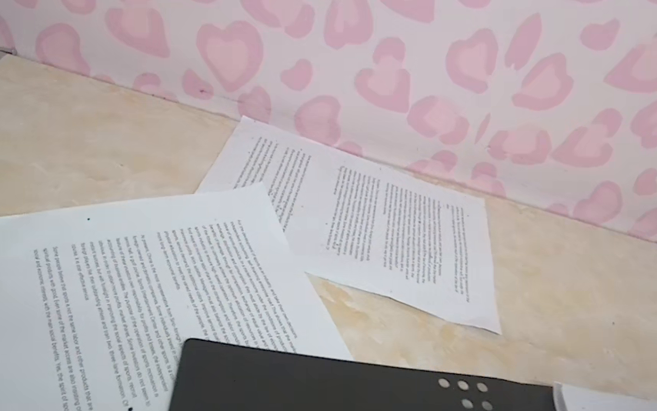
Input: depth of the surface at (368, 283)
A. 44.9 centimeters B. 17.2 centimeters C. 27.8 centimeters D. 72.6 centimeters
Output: A. 44.9 centimeters
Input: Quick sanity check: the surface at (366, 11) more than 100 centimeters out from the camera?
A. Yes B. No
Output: B. No
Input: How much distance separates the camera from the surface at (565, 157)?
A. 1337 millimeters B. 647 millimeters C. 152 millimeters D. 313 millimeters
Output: B. 647 millimeters
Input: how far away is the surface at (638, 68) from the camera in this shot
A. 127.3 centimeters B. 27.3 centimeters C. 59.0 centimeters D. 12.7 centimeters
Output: C. 59.0 centimeters
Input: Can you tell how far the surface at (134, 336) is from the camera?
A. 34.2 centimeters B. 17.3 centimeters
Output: A. 34.2 centimeters
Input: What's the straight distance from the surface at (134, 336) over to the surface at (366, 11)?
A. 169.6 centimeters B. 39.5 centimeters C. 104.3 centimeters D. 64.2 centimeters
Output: B. 39.5 centimeters
